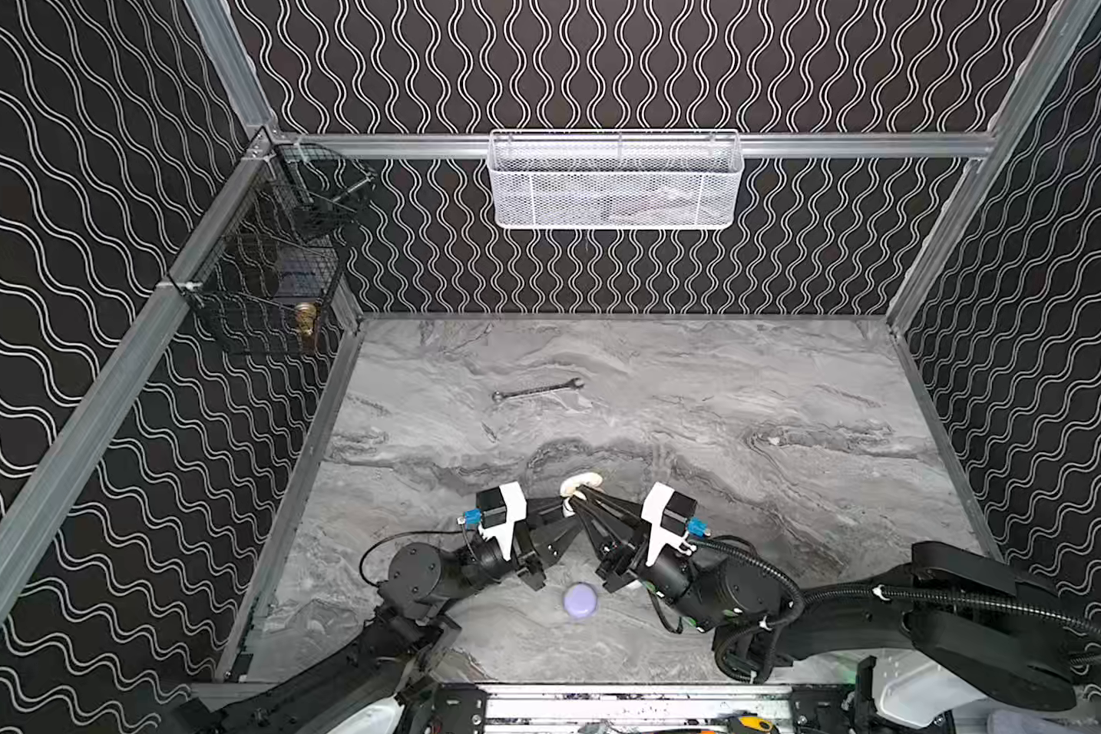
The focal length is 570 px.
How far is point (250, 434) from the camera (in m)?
0.917
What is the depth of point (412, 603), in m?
0.573
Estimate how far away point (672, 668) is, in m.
0.806
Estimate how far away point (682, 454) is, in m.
1.020
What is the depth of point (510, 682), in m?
0.794
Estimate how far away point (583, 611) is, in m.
0.834
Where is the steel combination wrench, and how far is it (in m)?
(571, 381), 1.118 m
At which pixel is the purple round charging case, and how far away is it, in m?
(580, 601), 0.845 m
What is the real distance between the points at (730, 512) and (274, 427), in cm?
78.9
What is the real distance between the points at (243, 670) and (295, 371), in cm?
49.5
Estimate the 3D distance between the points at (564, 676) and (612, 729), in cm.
9.3
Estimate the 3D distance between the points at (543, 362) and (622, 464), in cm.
27.6
